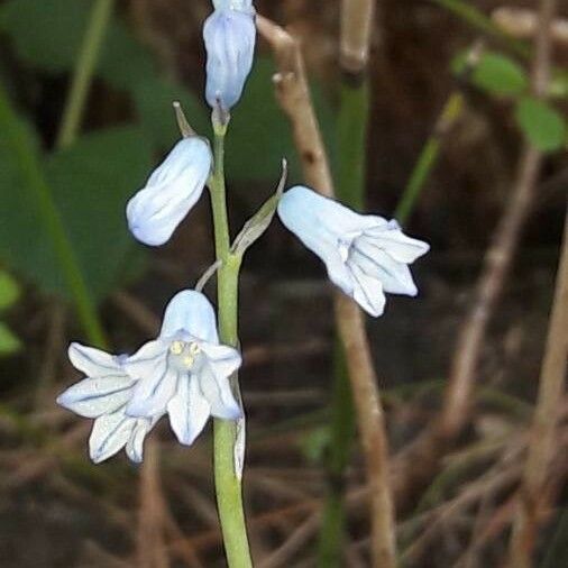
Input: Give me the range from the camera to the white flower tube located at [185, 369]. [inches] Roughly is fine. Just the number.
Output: 9
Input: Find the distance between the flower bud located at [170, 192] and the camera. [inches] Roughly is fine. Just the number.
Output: 9
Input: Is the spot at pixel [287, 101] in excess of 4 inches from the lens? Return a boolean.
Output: true
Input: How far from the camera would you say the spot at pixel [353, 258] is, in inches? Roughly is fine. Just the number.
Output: 9
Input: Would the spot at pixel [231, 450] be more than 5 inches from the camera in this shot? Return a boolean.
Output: true
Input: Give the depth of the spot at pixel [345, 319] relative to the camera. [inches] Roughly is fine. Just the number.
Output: 11
